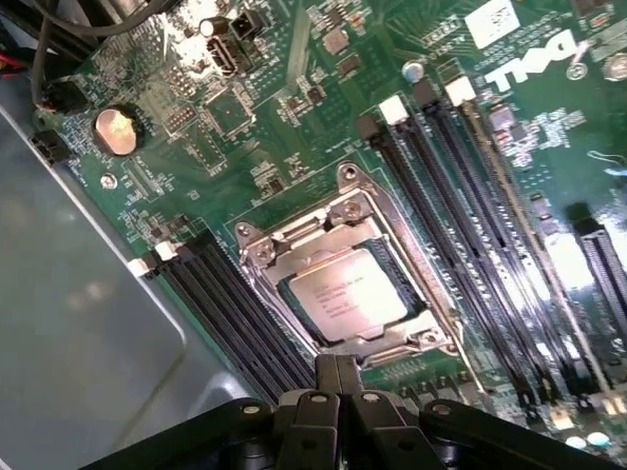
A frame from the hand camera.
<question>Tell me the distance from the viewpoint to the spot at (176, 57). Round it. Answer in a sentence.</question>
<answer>The estimated depth of the spot at (176, 57) from the camera is 16 centimeters.</answer>
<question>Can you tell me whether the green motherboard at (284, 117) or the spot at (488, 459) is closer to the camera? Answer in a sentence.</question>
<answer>Depth-wise, of the green motherboard at (284, 117) and the spot at (488, 459), the nearer is the spot at (488, 459).</answer>
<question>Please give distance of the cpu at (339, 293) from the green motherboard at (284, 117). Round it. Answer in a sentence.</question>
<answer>Between the cpu at (339, 293) and the green motherboard at (284, 117), the distance is 8 centimeters.</answer>
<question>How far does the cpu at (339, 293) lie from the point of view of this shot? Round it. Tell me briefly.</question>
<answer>The cpu at (339, 293) is at a depth of 19 centimeters.</answer>
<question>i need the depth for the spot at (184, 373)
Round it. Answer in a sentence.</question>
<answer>The range from the camera to the spot at (184, 373) is 21 centimeters.</answer>
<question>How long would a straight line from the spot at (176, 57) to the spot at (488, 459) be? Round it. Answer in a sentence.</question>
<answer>The segment joining the spot at (176, 57) and the spot at (488, 459) has a length of 17 centimeters.</answer>
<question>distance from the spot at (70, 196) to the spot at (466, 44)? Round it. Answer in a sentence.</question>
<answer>A straight line from the spot at (70, 196) to the spot at (466, 44) would be 19 centimeters long.</answer>
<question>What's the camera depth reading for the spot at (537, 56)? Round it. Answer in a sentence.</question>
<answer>The range from the camera to the spot at (537, 56) is 14 centimeters.</answer>
